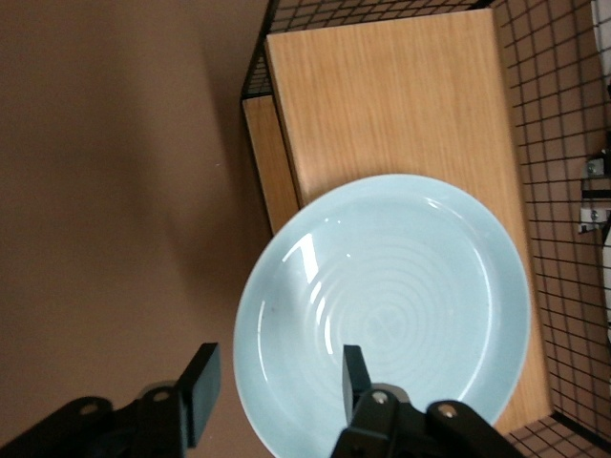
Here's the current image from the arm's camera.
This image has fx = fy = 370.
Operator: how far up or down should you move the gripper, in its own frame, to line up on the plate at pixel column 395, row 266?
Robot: up 0.031 m
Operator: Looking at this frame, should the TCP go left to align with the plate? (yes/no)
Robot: no
